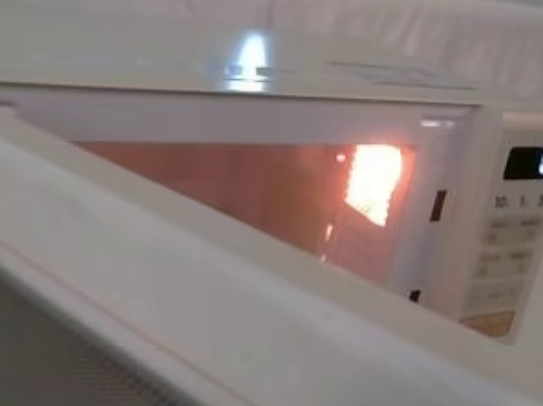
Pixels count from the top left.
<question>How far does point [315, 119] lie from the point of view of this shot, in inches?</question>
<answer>~15.9 inches</answer>
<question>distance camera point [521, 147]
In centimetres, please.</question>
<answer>~48.5 centimetres</answer>
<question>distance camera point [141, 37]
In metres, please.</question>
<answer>~0.529 metres</answer>
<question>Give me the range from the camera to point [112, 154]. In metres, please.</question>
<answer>~0.391 metres</answer>
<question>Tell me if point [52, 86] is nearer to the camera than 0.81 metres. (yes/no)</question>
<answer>Yes</answer>
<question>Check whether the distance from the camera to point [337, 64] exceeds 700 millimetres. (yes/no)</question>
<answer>No</answer>
